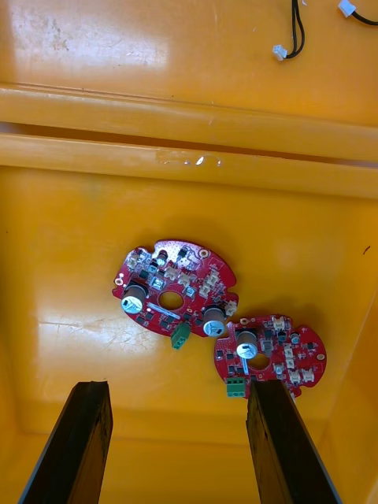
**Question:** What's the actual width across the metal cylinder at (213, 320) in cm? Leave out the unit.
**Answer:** 1.5

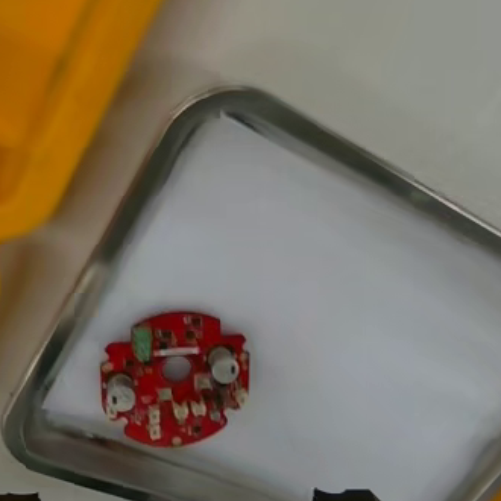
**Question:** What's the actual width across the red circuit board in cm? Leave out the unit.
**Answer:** 9.2

